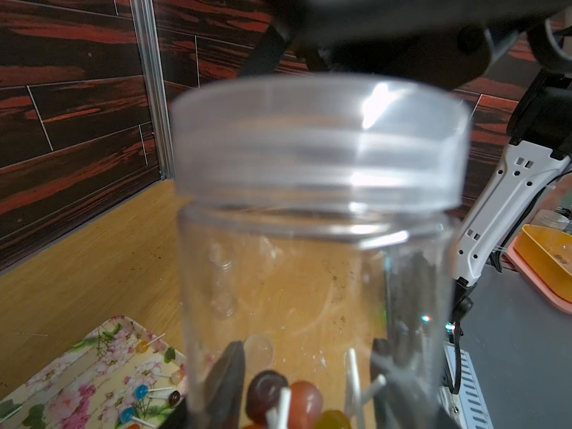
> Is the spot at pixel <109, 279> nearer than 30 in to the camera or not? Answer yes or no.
yes
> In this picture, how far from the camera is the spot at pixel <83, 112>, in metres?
0.543 m
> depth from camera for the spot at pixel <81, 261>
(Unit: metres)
0.490 m
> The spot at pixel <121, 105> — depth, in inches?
24.4 in
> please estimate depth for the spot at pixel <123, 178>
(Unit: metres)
0.673 m
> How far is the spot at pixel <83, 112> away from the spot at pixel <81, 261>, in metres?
0.294 m
